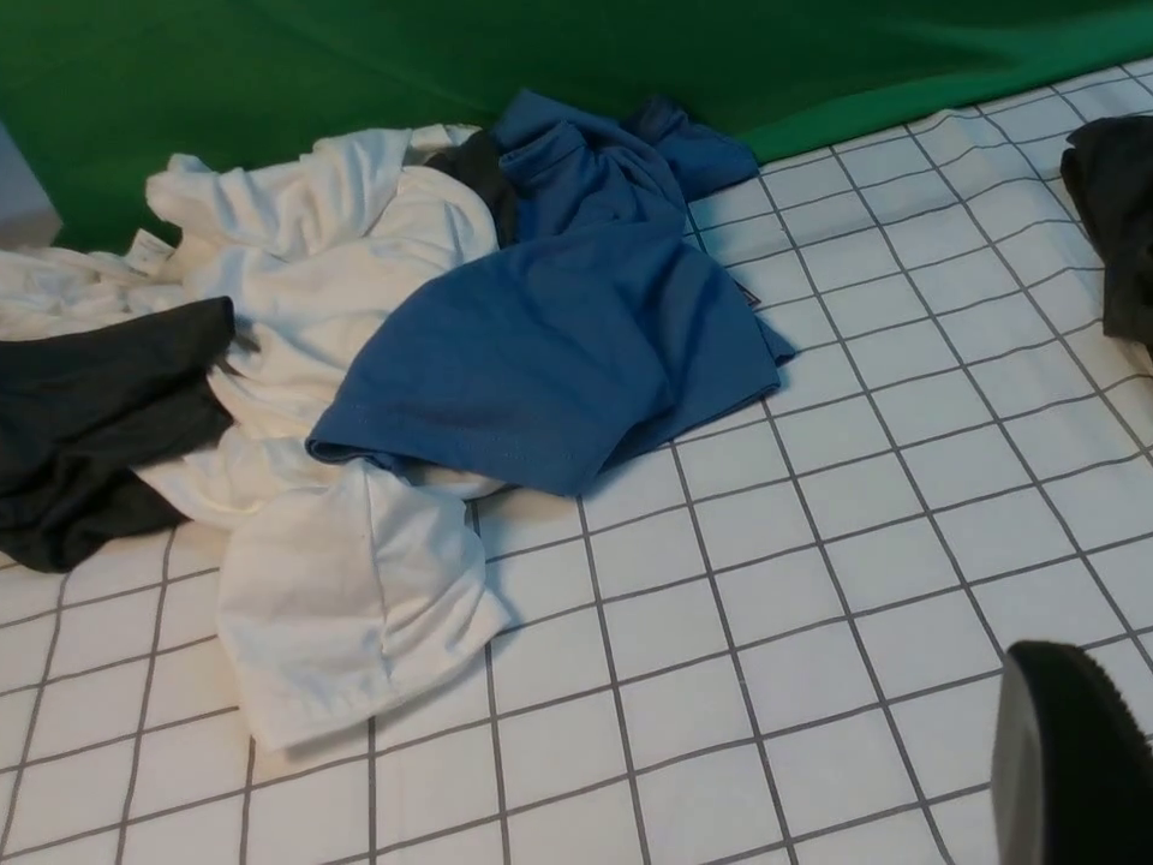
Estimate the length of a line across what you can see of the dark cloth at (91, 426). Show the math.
Physical size ≈ 10.2 cm
Edges: (80, 333), (105, 542)
Size in the image = √((105 − 80)² + (542 − 333)²) = 210 px
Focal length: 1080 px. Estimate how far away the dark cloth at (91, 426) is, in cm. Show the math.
Depth = focal length × physical size / size in the image = 1080 × 10.2 / 210 = 52.5 cm
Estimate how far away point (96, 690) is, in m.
0.46
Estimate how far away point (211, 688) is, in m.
0.46
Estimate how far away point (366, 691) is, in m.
0.43
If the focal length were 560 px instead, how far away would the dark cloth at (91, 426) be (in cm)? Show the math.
Depth = focal length × physical size / size in the image = 560 × 10.2 / 210 = 27.2 cm
